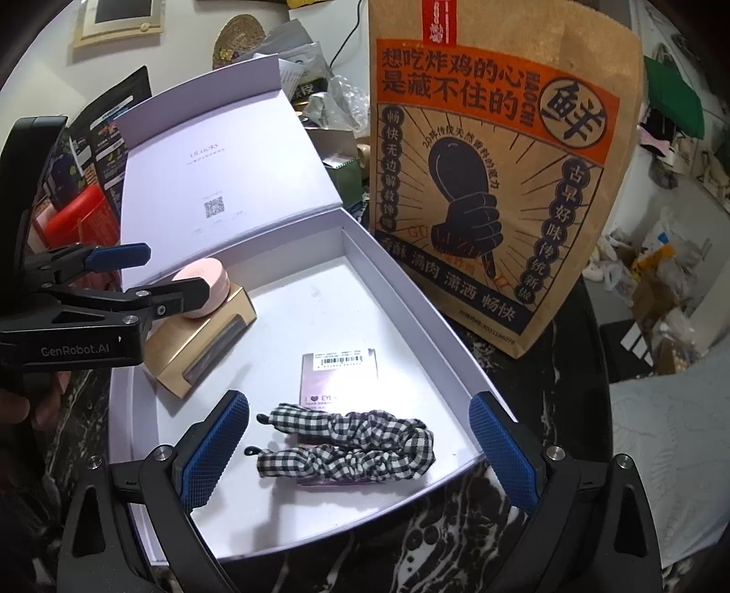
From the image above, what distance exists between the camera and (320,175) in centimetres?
24.1

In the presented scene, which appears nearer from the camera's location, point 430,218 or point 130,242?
point 430,218

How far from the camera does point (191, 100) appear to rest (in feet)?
0.742

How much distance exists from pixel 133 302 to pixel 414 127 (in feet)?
0.582

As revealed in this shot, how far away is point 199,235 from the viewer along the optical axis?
21.3cm

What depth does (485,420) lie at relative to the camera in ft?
0.309

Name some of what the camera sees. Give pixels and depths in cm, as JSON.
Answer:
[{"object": "tall brown paper bag", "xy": [493, 182], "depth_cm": 13.0}, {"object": "dark marbled counter", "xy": [456, 543], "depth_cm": 11.6}]

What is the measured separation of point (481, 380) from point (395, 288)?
92 mm

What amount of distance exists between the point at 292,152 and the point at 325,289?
0.145 metres

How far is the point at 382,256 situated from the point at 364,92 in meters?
0.300

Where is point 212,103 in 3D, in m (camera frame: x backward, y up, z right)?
(-0.246, 0.263, -0.186)

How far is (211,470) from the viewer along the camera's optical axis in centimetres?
7.3

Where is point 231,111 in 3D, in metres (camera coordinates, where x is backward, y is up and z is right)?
(-0.253, 0.246, -0.158)

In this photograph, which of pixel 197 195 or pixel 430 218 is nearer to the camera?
pixel 430 218

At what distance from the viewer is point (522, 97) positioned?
0.086 metres

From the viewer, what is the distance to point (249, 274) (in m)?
0.244

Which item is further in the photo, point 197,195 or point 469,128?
point 197,195

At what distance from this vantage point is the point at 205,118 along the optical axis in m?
0.247
